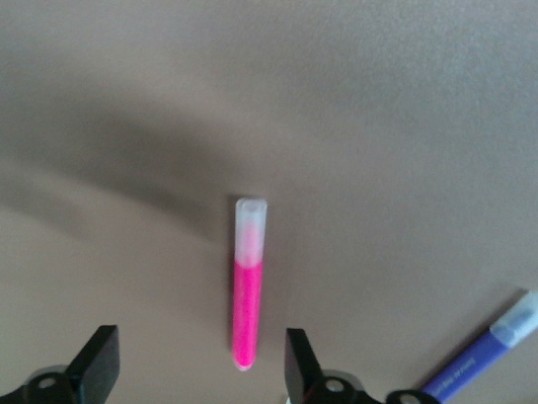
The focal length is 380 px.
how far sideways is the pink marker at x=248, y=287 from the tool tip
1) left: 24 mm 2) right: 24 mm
2

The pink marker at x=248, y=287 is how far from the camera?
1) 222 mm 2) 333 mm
1

